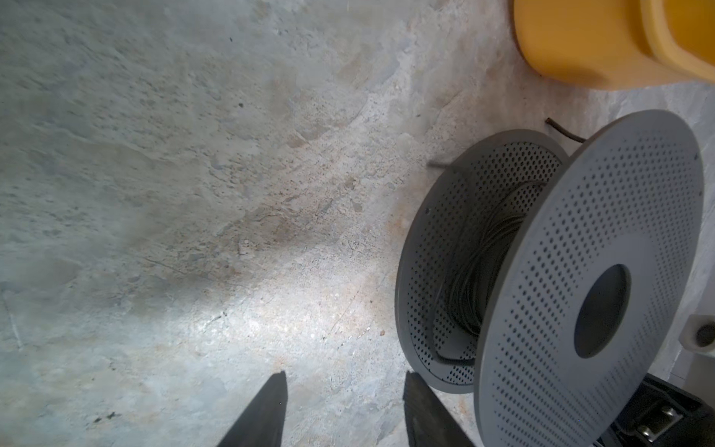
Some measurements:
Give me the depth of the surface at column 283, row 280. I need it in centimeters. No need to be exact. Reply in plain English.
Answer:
The camera depth at the surface at column 283, row 280 is 13 centimeters.
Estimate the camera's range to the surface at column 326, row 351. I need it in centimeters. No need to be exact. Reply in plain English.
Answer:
The image puts the surface at column 326, row 351 at a depth of 15 centimeters.
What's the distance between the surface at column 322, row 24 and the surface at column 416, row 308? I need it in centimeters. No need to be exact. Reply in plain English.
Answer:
Straight-line distance, the surface at column 322, row 24 to the surface at column 416, row 308: 16 centimeters.
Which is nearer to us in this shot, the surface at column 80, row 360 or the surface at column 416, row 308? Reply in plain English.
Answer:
In the comparison between the surface at column 80, row 360 and the surface at column 416, row 308, the closer to the camera is the surface at column 80, row 360.
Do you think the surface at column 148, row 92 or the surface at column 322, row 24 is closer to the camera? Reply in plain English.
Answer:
The nearer to the camera, of the surface at column 148, row 92 and the surface at column 322, row 24, is the surface at column 148, row 92.
